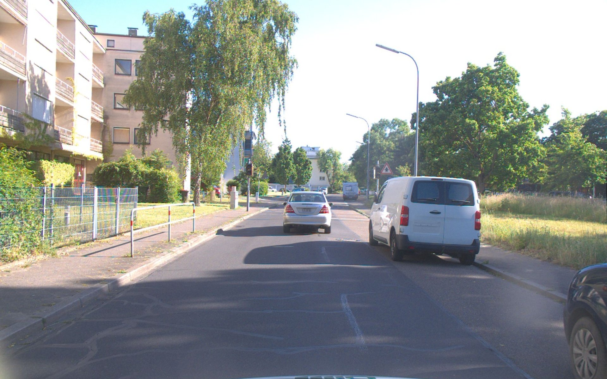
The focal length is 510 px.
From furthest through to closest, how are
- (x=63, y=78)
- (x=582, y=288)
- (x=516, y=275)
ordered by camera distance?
(x=63, y=78) > (x=516, y=275) > (x=582, y=288)

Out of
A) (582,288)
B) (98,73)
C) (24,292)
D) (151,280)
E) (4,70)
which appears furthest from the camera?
(98,73)

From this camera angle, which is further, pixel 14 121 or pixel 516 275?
pixel 14 121

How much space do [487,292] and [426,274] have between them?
180 centimetres

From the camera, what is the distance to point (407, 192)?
11187 millimetres

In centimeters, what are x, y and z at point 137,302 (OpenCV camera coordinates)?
(-237, 152, 704)

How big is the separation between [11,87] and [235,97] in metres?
11.3

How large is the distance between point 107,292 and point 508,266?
7.94 metres

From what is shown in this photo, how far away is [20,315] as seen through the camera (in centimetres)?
589

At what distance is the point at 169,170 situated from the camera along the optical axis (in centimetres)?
4392

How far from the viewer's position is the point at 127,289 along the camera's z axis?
7.94m

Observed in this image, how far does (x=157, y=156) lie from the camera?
38.8 metres

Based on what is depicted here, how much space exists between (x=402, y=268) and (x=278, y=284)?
323 centimetres

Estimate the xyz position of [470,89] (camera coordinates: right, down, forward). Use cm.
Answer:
(1446, -830, 4567)

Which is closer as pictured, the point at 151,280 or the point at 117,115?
the point at 151,280

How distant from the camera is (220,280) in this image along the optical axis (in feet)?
28.0

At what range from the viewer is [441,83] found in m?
48.3

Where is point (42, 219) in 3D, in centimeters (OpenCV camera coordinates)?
(-524, 63, 1008)

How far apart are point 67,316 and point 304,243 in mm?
8516

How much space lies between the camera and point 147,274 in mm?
9469

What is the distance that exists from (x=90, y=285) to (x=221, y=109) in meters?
19.8

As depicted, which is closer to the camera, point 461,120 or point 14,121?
point 14,121

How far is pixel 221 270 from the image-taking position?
31.9 feet
